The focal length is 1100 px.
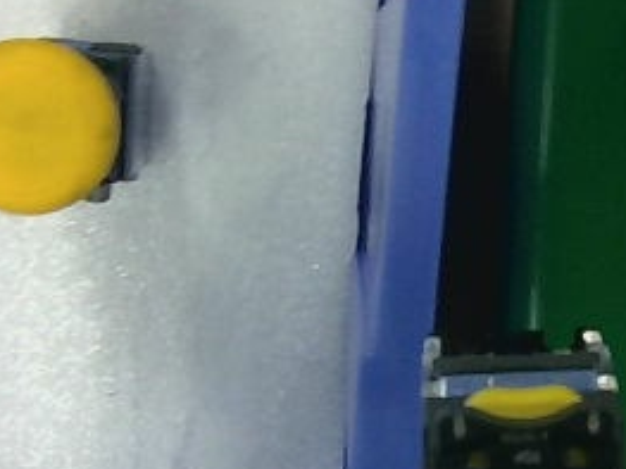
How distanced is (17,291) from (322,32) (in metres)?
0.115

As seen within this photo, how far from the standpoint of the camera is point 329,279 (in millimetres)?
329

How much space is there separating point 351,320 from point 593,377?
15.9 centimetres

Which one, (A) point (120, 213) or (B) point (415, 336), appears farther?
(A) point (120, 213)

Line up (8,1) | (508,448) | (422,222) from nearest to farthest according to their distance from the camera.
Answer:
(508,448), (422,222), (8,1)

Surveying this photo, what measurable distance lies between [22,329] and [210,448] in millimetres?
65

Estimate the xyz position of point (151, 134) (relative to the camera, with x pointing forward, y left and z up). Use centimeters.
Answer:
(32.4, 4.6, 2.9)

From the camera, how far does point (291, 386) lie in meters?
0.334

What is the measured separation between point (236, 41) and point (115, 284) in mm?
79

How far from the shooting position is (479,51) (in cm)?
33.3

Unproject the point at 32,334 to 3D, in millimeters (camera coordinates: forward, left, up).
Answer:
(333, 81, -29)

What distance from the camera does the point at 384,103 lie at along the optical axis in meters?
0.272

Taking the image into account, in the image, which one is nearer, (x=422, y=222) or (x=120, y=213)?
(x=422, y=222)

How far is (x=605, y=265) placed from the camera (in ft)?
0.938

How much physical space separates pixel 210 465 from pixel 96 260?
70 millimetres

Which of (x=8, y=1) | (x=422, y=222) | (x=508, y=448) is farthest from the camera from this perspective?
(x=8, y=1)

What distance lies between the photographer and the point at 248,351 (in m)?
0.333

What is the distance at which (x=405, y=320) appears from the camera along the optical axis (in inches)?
8.78

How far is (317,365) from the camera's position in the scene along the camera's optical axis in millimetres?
333

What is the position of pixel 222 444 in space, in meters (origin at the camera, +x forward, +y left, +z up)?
(0.337, 0.027, -0.062)

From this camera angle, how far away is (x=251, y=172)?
0.325 m

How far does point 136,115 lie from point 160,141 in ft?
0.063
